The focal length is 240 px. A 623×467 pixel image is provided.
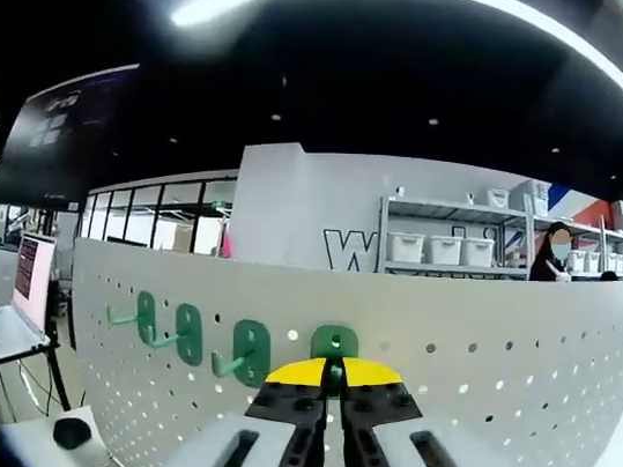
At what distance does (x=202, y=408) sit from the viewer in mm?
134

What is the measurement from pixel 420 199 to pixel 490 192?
2.761 feet

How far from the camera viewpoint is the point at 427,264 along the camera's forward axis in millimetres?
1933

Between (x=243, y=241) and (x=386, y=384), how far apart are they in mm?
2751

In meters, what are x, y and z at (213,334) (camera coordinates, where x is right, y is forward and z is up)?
(-0.065, 0.140, -0.065)

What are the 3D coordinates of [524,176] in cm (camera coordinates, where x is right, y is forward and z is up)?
(279.1, 226.1, 80.9)

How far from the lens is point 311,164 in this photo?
2881 mm

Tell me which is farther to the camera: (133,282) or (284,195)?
(284,195)

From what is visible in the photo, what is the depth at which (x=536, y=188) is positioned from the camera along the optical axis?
1.71 meters

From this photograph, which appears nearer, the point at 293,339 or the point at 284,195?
the point at 293,339

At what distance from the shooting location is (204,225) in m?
3.57

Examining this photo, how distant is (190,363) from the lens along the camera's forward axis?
0.14m

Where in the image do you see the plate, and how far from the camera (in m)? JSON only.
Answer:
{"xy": [502, 387], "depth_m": 0.090}

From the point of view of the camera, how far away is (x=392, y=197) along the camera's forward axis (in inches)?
80.10

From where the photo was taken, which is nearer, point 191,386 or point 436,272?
point 191,386

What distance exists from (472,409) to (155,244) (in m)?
4.65

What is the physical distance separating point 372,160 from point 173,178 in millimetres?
3511

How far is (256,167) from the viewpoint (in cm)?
292.1
